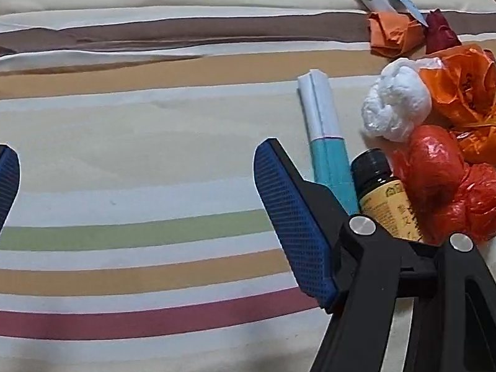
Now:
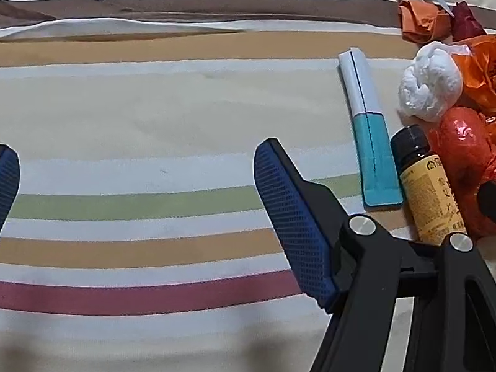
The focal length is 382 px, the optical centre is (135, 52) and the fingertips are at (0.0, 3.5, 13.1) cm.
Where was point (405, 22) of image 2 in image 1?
[373, 36]
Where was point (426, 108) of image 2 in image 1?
[391, 129]
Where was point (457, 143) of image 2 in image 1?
[428, 161]
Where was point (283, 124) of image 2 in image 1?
[237, 153]
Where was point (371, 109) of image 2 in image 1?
[329, 134]
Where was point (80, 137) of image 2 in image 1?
[34, 171]
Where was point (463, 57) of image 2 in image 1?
[434, 71]
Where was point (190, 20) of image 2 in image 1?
[146, 48]
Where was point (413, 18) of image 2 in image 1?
[381, 31]
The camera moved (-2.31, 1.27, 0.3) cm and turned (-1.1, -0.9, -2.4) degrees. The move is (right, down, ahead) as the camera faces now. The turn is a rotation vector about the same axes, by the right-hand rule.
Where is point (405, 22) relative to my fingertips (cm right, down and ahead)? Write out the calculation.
Same point in image 1: (373, 36)
Lens distortion: too large to triangulate
Depth by eye ≈ 22.2 cm
Right of the camera ≈ 19.2 cm
Down from the camera ≈ -2.1 cm
Offset = (right, down, depth) − fingertips = (19.2, -2.1, 22.2) − (0.0, 3.5, 13.1) = (19.2, -5.6, 9.1) cm
If I closed now, would that point be between the fingertips? no
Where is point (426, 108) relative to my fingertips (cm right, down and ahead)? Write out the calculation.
Same point in image 1: (391, 129)
Lens distortion: too large to triangulate
Depth by eye ≈ 16.4 cm
Right of the camera ≈ 16.1 cm
Down from the camera ≈ 3.1 cm
Offset = (right, down, depth) − fingertips = (16.1, 3.1, 16.4) − (0.0, 3.5, 13.1) = (16.1, -0.4, 3.3) cm
If I closed now, would that point be between the fingertips? no
